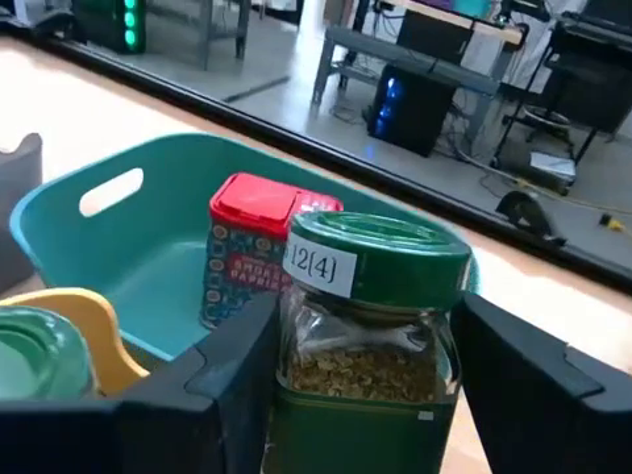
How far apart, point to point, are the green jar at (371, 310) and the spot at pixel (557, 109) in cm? 408.0
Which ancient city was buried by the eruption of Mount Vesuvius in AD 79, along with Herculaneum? Pompeii was buried by that eruption.
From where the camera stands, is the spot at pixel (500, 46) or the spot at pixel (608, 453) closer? spot at pixel (608, 453)
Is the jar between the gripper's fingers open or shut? The jar is shut, with its lid on.
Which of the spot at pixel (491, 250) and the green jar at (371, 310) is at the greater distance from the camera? spot at pixel (491, 250)
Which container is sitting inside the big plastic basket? A red-topped smoked paprika tin is inside the basket.
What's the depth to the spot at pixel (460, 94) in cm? 324.8
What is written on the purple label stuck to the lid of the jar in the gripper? The label is white rather than purple, and it reads 12(4).
